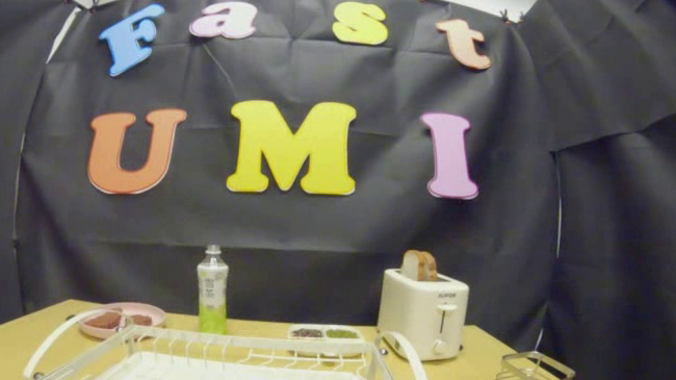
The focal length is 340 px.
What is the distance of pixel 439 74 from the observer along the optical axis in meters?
1.03

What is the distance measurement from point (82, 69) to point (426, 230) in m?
1.27

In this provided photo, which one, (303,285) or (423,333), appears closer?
(423,333)

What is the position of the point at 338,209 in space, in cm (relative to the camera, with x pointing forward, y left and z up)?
(89.7, -0.2, -6.0)

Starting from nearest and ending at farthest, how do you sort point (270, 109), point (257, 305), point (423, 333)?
1. point (423, 333)
2. point (257, 305)
3. point (270, 109)

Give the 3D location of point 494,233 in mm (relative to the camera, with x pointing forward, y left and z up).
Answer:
(953, -488, -128)

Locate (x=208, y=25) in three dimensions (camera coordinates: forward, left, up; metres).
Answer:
(0.935, 0.390, 0.667)

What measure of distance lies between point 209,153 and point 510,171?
0.91 m

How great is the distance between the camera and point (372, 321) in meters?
0.85

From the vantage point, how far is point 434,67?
103.0 cm

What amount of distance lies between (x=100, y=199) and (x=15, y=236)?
37.1cm

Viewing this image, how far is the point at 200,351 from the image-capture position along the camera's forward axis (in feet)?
1.59

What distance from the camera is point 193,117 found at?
88.3cm

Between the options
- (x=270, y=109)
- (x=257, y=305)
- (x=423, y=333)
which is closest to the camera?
(x=423, y=333)

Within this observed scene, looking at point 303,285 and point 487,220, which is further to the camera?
point 487,220

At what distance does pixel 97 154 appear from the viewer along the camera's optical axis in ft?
2.65

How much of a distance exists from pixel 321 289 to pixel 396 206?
1.082 feet

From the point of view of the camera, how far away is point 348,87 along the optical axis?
973mm

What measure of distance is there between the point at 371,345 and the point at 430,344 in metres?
0.16

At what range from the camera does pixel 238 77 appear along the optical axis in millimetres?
927

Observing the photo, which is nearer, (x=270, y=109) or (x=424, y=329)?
(x=424, y=329)

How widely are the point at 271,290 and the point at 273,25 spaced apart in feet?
3.15

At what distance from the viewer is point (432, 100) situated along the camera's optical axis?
100.9cm
